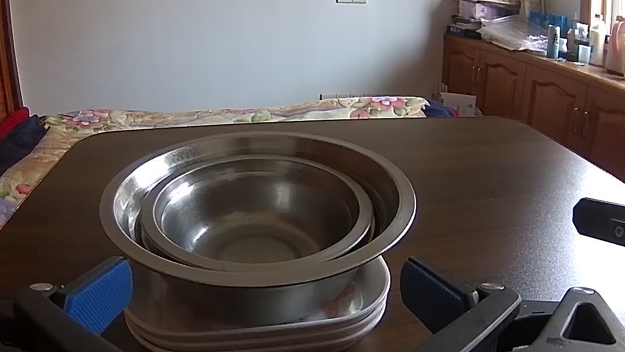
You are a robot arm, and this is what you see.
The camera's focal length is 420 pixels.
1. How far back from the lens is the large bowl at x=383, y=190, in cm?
24.7 centimeters
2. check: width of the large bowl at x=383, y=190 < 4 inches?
nope
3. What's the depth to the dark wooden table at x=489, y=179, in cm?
41.9 centimeters
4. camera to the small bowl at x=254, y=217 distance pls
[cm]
28.2 centimeters
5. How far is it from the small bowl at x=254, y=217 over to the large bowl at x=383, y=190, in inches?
3.5 inches
